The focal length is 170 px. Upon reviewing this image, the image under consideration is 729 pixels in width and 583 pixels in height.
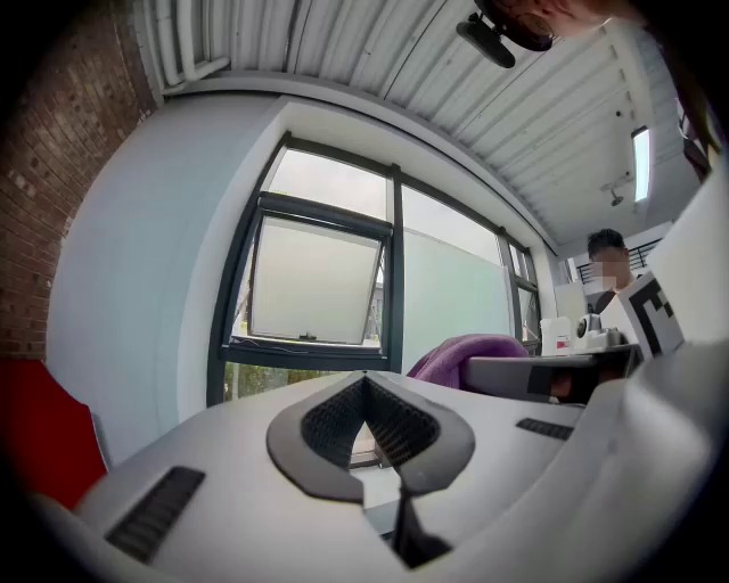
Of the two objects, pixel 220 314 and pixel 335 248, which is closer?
pixel 220 314

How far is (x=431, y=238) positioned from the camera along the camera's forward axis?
1333mm

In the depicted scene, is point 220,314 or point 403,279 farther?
point 403,279

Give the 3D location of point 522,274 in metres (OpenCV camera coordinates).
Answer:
(2.230, -0.215, 1.941)

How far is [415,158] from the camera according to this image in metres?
1.199

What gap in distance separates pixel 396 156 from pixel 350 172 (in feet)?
1.363

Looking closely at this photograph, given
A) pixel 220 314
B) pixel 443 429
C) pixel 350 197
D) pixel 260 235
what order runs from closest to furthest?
pixel 443 429 → pixel 220 314 → pixel 260 235 → pixel 350 197

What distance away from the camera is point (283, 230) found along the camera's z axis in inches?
38.30

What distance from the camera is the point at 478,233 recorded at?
1729 mm

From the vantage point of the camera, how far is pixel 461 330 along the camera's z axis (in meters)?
1.285

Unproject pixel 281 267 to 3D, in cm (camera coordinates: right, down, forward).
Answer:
(-51.1, -14.2, 99.4)

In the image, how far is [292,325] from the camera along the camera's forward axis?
1040mm

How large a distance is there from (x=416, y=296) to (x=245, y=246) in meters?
1.063

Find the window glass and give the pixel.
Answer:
(313, 278)

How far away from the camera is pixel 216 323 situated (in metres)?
0.610

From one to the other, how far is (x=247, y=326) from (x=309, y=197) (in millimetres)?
922

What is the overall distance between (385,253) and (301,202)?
592 millimetres

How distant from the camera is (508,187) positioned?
144.1cm
